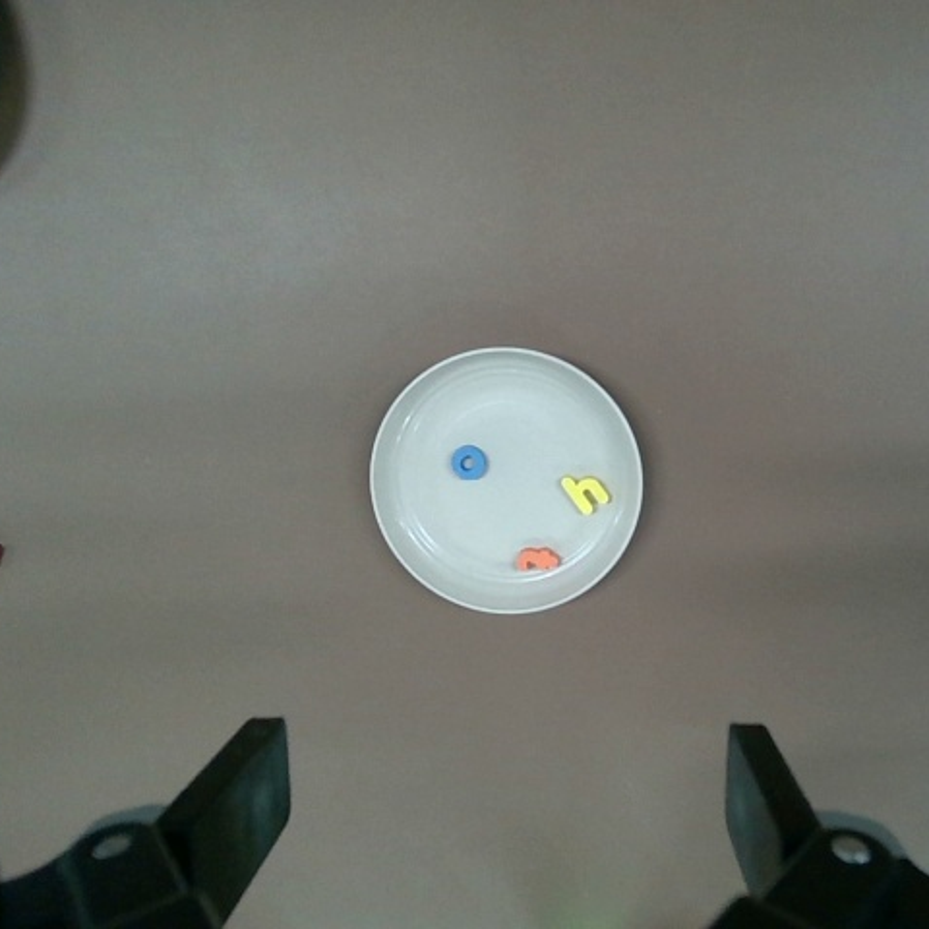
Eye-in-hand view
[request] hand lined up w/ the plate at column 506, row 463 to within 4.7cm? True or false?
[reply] true
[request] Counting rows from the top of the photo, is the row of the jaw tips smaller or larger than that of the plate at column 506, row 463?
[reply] Larger.
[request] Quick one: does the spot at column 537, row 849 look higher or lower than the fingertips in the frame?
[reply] Lower.
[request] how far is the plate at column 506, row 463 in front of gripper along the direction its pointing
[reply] 40.4cm.
